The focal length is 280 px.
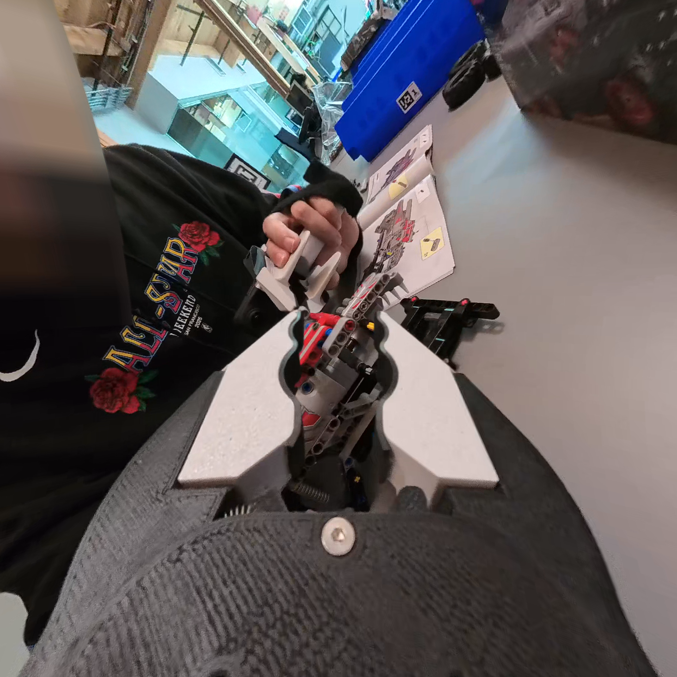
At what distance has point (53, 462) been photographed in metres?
0.26

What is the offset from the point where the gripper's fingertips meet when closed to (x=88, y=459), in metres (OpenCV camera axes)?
(-0.243, 0.132, 0.123)

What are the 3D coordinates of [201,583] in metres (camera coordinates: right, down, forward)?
(-0.021, 0.038, 0.044)

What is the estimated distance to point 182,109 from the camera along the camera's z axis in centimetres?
459.4

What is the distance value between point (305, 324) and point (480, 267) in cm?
14.7

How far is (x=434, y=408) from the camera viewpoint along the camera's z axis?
0.260 feet

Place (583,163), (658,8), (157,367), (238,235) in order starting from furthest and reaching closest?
(238,235)
(157,367)
(583,163)
(658,8)

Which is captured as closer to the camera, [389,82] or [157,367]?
[157,367]

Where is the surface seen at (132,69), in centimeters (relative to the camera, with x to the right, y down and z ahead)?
(-290.6, -379.2, 401.1)

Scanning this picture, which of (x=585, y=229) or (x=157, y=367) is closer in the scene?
(x=585, y=229)

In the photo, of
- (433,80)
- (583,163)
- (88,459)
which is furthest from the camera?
(433,80)

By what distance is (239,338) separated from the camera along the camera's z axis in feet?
1.36

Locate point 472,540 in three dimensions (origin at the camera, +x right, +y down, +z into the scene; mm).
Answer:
(23, 35, 49)

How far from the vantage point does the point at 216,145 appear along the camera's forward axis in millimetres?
4913

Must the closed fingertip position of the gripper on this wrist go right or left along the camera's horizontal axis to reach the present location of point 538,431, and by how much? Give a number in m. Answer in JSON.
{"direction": "right", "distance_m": 0.098}

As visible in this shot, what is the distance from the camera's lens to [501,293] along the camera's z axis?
196 mm

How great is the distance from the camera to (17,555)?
0.23 metres

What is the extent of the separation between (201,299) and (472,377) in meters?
0.35

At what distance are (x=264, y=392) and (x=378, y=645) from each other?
0.06 m

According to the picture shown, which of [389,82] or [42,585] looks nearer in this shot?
[42,585]

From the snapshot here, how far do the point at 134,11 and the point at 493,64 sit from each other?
19.314 ft

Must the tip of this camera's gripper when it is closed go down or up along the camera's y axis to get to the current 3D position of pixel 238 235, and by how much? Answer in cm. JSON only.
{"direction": "up", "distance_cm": 15.0}

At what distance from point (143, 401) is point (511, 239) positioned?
0.39 metres

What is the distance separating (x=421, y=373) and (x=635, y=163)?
0.693ft

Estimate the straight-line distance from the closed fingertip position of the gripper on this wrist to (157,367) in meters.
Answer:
0.29

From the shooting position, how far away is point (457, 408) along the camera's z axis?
0.08 metres

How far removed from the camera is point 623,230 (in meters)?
0.16
